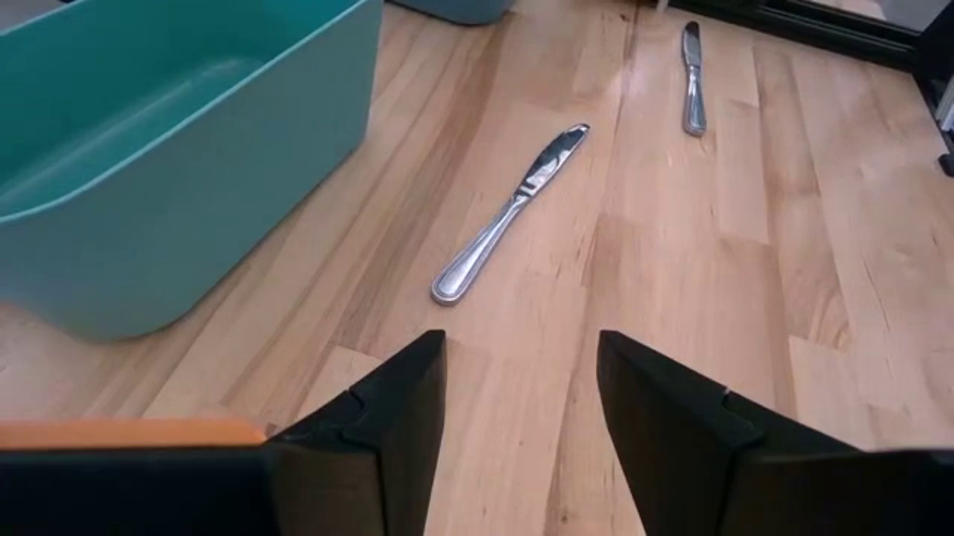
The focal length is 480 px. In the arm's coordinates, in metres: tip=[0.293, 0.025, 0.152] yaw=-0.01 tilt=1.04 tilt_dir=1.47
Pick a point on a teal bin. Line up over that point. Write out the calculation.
Teal bin: pixel (134, 103)
Where the gripper would land: (457, 513)
Offset right in the picture ≈ -0.242 m
Offset up in the picture ≈ 0.254 m
Picture right, in the arm's axes = (cos(yaw), sin(yaw)) = (cos(-0.01), sin(-0.01)) = (1.000, -0.010)
Picture up, in the arm's axes = (-sin(yaw), cos(yaw)) = (0.010, 1.000)
Move = offset right · picture right + offset up · picture up = -0.242 · (1.000, -0.010) + 0.254 · (0.010, 1.000) = (-0.239, 0.256) m
Goal = tip + move = (0.293, 0.025) + (-0.239, 0.256) = (0.054, 0.281) m
Length of the move = √((-0.239)² + 0.256²) = 0.350 m
Lined up to begin with (within 0.02 m)? 0.350 ≥ 0.02, so no
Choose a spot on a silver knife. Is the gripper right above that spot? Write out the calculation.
Silver knife: pixel (452, 283)
Where the gripper would land: (457, 513)
Offset right in the picture ≈ -0.008 m
Offset up in the picture ≈ 0.127 m
Picture right, in the arm's axes = (cos(yaw), sin(yaw)) = (cos(-0.01), sin(-0.01)) = (1.000, -0.010)
Picture up, in the arm's axes = (-sin(yaw), cos(yaw)) = (0.010, 1.000)
Move = offset right · picture right + offset up · picture up = -0.008 · (1.000, -0.010) + 0.127 · (0.010, 1.000) = (-0.007, 0.127) m
Goal = tip + move = (0.293, 0.025) + (-0.007, 0.127) = (0.286, 0.152) m
Length of the move = √((-0.007)² + 0.127²) = 0.127 m
Lined up (within 0.02 m)? 0.127 ≥ 0.02, so no
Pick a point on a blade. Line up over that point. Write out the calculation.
Blade: pixel (561, 148)
Where the gripper would land: (457, 513)
Offset right in the picture ≈ 0.072 m
Offset up in the picture ≈ 0.266 m
Picture right, in the arm's axes = (cos(yaw), sin(yaw)) = (cos(-0.01), sin(-0.01)) = (1.000, -0.010)
Picture up, in the arm's axes = (-sin(yaw), cos(yaw)) = (0.010, 1.000)
Move = offset right · picture right + offset up · picture up = 0.072 · (1.000, -0.010) + 0.266 · (0.010, 1.000) = (0.075, 0.265) m
Goal = tip + move = (0.293, 0.025) + (0.075, 0.265) = (0.368, 0.290) m
Length of the move = √(0.075² + 0.265²) = 0.275 m
Lined up to begin with (within 0.02 m)? 0.275 ≥ 0.02, so no
